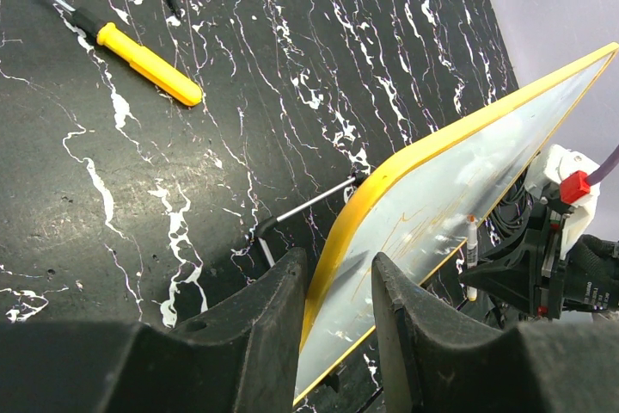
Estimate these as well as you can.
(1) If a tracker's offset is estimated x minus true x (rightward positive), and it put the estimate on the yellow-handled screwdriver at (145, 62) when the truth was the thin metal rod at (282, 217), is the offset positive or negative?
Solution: Negative
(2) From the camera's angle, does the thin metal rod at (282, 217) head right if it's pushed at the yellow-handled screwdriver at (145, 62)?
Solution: No
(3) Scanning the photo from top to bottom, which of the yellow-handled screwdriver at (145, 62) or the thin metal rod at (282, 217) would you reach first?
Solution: The yellow-handled screwdriver
